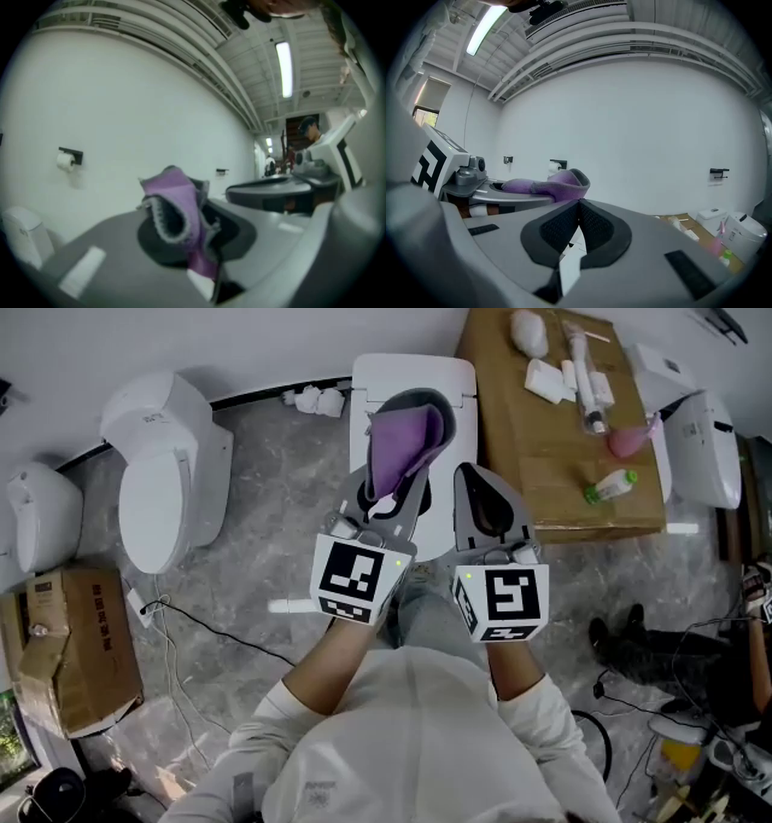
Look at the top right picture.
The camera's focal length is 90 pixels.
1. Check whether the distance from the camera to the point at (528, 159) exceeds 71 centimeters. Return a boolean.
true
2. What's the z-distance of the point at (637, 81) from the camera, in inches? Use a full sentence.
From the viewpoint of this photo, the point at (637, 81) is 30.0 inches away.
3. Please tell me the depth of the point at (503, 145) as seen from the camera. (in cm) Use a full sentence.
In camera coordinates, the point at (503, 145) has a depth of 163.1 centimeters.
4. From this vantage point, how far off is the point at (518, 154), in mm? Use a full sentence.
The distance between the lens and the point at (518, 154) is 1354 millimeters.
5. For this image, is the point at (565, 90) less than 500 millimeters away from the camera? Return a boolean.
false
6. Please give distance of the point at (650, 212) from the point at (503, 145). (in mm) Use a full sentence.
Going straight from the point at (650, 212) to the point at (503, 145) covers 2599 millimeters.
